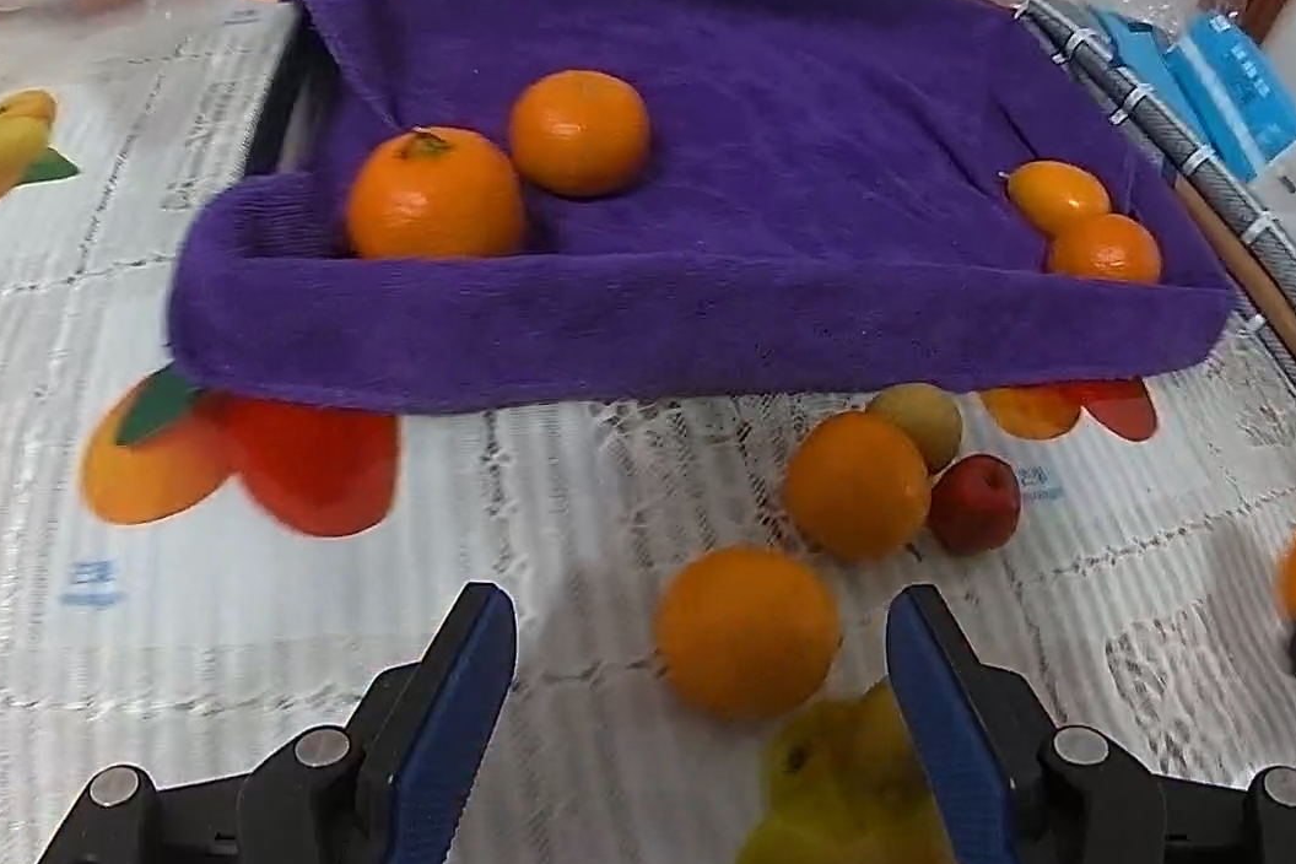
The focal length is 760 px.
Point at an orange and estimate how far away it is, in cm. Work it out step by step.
Position in the image: (746, 625)
Endpoints: (661, 599), (828, 666)
Size in pixels = √((828 - 661)² + (666 - 599)²) = 180 px
Real size ≈ 3.4 cm
Depth = focal length × real size / size in pixels = 760 × 3.4 / 180 = 14.4 cm
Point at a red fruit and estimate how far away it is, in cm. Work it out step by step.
Position in the image: (977, 497)
Endpoints: (974, 455), (974, 554)
Size in pixels = 554 - 455 = 99 px
Real size ≈ 2.4 cm
Depth = focal length × real size / size in pixels = 760 × 2.4 / 99 = 18.4 cm
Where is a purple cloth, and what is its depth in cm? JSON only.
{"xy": [821, 226], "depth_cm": 23.2}
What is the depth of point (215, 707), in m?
0.116
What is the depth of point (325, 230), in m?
0.159
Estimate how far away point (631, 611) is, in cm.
15.3
